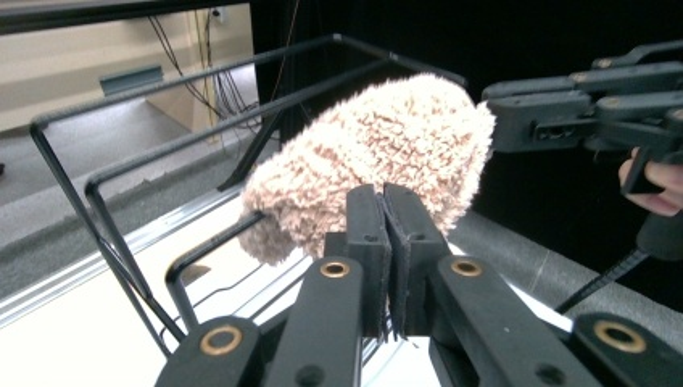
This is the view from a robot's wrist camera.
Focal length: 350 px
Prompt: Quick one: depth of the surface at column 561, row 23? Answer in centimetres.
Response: 91.1 cm

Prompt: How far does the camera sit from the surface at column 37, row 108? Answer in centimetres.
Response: 107.0 cm

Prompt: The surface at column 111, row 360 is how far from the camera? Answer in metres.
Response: 0.318 m

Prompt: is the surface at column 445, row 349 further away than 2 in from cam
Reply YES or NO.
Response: YES

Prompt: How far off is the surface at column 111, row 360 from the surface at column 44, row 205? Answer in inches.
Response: 49.9 in

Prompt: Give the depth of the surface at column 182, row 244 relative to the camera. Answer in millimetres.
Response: 448 mm

